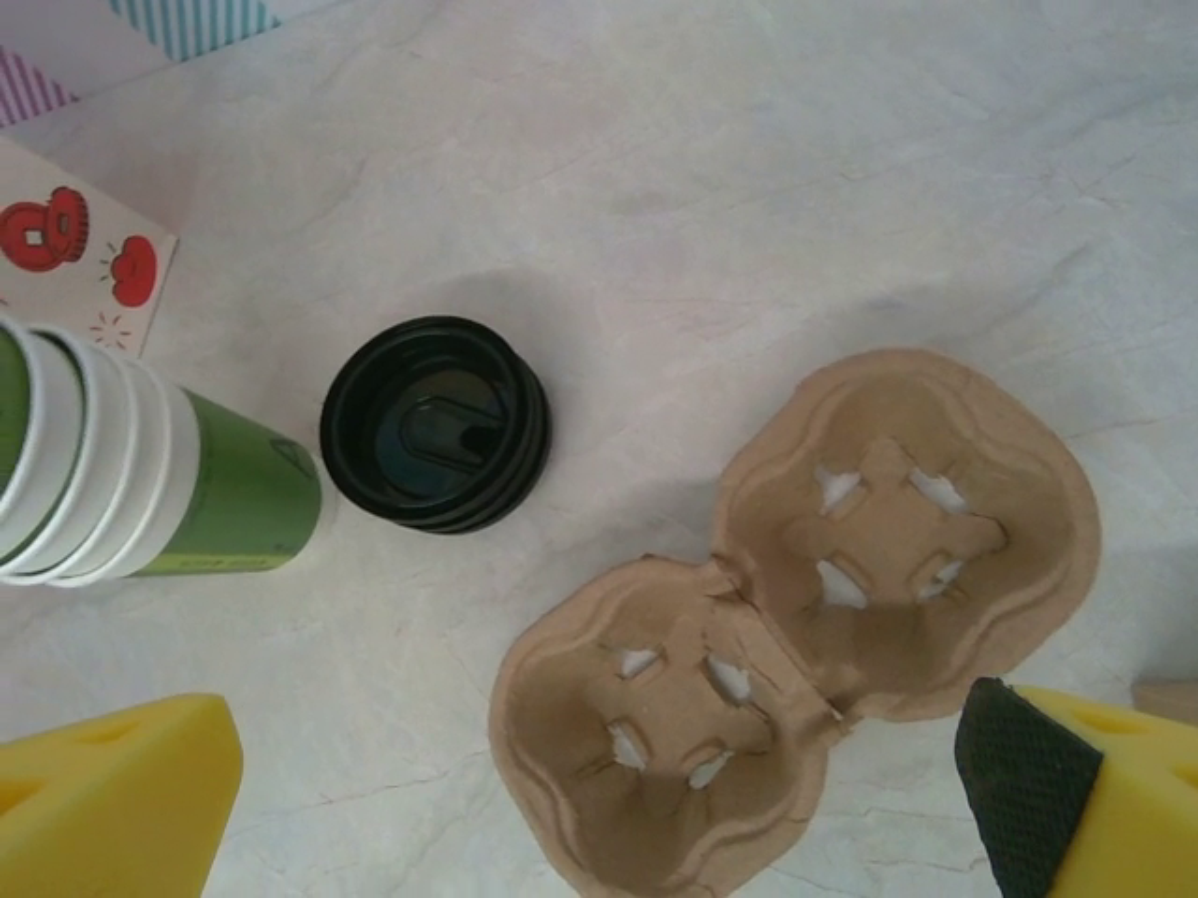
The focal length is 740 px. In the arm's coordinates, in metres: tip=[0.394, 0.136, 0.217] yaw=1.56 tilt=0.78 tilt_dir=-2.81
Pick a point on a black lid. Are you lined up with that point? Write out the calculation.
Black lid: pixel (435, 421)
Spot straight below the gripper: (755, 682)
Gap right in the image ≈ -0.134 m
Gap up in the image ≈ 0.109 m
Image right, in the arm's axes = (cos(yaw), sin(yaw)) = (cos(1.56), sin(1.56)) = (0.011, 1.000)
Image up, in the arm's axes = (-sin(yaw), cos(yaw)) = (-1.000, 0.011)
Move = gap right * image right + gap up * image up = -0.134 * (0.011, 1.000) + 0.109 * (-1.000, 0.011) = (-0.110, -0.133) m
New position = tip + move = (0.394, 0.136) + (-0.110, -0.133) = (0.284, 0.003) m
Distance to move = sqrt((-0.110)^2 + (-0.133)^2) = 0.173 m
Lined up (within 0.02 m)? 0.173 >= 0.02, so no
